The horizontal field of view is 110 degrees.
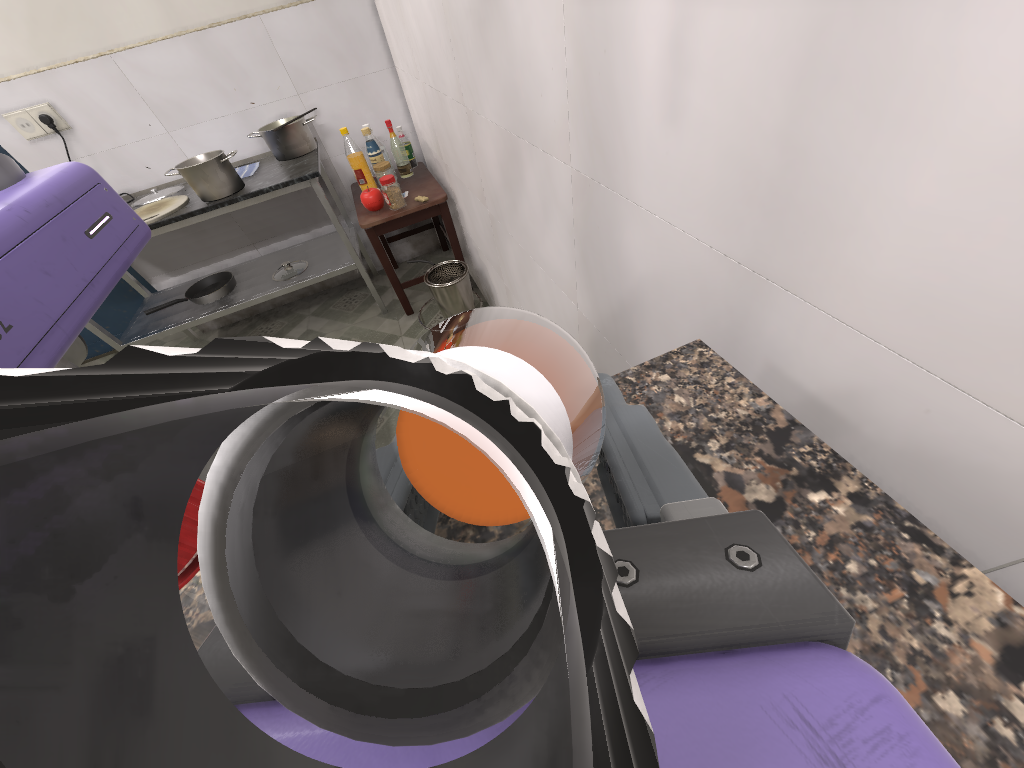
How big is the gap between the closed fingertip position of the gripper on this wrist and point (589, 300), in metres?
0.59

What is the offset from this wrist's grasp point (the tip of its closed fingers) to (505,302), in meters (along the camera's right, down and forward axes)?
(-0.027, -0.350, 1.338)

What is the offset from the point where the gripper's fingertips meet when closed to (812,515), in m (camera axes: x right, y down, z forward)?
(0.182, 0.066, 0.067)

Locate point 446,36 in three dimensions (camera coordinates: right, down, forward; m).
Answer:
(-0.159, -0.843, 0.877)

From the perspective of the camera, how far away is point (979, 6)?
164 millimetres

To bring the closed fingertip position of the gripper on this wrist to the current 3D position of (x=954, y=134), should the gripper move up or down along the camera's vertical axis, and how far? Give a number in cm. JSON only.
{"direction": "up", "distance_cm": 14.3}

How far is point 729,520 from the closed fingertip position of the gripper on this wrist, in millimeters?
100

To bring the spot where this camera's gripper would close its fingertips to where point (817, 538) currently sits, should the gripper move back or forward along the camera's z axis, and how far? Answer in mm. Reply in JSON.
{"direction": "forward", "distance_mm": 59}

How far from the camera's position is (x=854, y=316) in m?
0.26

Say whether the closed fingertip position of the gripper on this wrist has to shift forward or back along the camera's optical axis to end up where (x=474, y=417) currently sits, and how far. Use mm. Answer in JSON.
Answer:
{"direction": "back", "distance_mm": 131}

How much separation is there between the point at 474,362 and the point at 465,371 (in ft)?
0.12

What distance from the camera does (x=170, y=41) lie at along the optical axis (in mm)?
1484

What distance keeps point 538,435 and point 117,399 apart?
22 millimetres

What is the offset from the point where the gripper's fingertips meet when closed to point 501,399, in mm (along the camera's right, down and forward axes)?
(-1, -14, -132)

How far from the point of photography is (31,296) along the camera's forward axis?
12.04 inches

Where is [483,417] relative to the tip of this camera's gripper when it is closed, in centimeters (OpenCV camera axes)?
(-0.2, -1.2, -13.0)

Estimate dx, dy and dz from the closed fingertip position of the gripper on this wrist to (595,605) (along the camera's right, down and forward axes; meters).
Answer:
(0.005, 0.000, -0.130)

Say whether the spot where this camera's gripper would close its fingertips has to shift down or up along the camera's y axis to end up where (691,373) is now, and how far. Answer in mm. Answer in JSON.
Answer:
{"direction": "up", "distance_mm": 23}

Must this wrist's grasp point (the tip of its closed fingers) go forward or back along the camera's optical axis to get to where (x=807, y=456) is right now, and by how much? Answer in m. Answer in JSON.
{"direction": "forward", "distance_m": 0.090}
